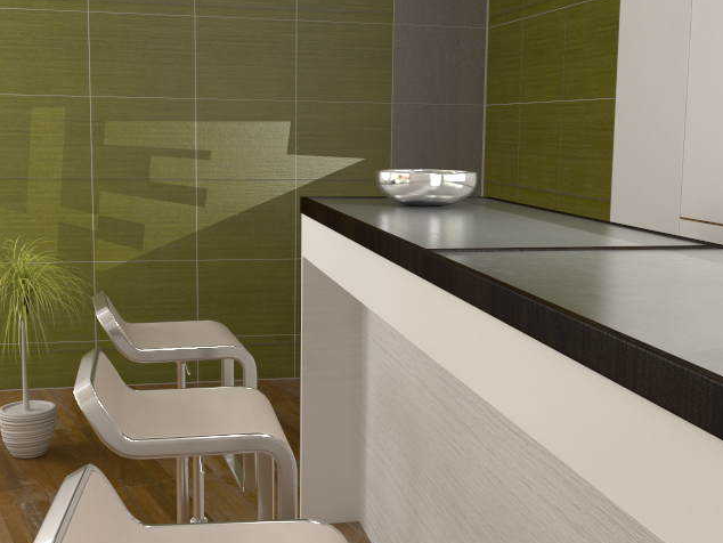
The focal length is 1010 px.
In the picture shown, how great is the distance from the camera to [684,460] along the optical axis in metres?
1.01

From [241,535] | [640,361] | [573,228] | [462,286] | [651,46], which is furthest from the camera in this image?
[651,46]

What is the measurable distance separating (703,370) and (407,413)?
192cm

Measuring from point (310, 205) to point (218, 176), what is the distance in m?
2.24

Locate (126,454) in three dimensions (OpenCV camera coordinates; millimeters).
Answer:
(-467, 363, 2019)

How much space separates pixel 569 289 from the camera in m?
1.51

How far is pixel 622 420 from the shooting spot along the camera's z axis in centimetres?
114

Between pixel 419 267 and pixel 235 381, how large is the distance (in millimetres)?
3647

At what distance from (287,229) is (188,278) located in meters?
0.58

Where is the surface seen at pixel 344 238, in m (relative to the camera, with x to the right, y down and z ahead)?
(-0.04, -0.09, 2.67)

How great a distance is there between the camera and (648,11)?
3.77 m

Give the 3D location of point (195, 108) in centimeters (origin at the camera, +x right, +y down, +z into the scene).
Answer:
(-85, -84, 523)

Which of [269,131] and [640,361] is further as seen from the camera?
[269,131]

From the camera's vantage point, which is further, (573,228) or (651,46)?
(651,46)

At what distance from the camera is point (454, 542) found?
8.06ft

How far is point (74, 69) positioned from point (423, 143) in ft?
6.07

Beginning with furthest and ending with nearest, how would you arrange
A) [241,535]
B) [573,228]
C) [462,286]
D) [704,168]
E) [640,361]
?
[704,168] → [573,228] → [462,286] → [241,535] → [640,361]

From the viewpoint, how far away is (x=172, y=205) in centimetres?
527

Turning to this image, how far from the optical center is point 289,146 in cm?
536

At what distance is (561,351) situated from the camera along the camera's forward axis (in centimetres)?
129

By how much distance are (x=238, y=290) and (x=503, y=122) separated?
5.43 ft

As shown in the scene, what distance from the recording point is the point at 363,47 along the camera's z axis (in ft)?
17.6

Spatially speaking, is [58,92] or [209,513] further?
[58,92]
